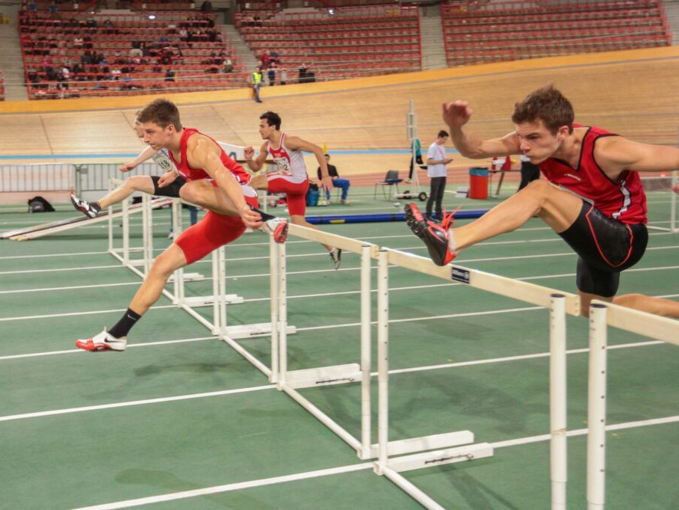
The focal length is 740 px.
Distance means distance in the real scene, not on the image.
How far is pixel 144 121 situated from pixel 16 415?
2.33 meters

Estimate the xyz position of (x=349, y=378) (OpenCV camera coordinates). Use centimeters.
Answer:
(8, 100, 600)

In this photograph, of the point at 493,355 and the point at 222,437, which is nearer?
the point at 222,437

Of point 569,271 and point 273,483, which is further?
point 569,271

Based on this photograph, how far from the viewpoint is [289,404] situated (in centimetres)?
545

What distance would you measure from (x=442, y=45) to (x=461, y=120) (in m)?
37.1

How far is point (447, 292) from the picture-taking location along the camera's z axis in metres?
9.44

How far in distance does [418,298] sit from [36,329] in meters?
4.41

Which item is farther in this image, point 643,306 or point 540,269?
point 540,269

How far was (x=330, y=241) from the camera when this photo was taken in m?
4.80

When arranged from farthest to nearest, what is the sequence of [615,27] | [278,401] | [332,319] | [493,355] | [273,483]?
[615,27] → [332,319] → [493,355] → [278,401] → [273,483]

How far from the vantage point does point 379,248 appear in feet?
14.3

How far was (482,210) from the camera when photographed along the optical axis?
58.5ft

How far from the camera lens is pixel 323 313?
845 cm

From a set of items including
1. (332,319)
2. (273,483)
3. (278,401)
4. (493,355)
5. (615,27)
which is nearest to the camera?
(273,483)

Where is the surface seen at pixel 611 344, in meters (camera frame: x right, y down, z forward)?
(2.54, 0.83, 6.94)

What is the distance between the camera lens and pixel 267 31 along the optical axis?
3956cm

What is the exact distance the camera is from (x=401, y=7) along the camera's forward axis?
42391 millimetres

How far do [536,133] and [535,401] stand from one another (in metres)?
2.28

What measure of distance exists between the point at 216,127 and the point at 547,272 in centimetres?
2207

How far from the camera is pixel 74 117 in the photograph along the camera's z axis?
30040mm

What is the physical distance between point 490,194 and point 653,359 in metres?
18.8

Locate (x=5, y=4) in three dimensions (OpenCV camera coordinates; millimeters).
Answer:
(-16816, -12622, 36767)
